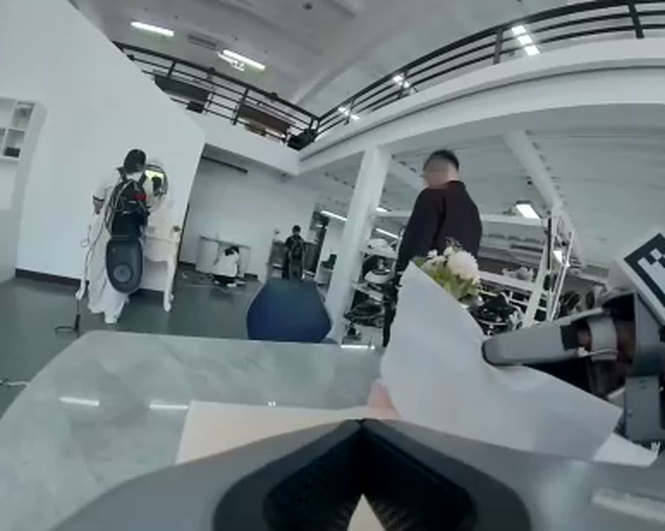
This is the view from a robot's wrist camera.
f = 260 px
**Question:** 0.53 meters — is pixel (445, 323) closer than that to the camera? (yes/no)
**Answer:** Yes.

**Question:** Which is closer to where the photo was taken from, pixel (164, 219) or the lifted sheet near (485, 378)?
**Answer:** The lifted sheet near (485, 378).

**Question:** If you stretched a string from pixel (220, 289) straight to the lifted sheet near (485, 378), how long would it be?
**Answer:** About 4.58 meters.

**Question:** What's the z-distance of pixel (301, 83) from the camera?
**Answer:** About 6.79 meters.

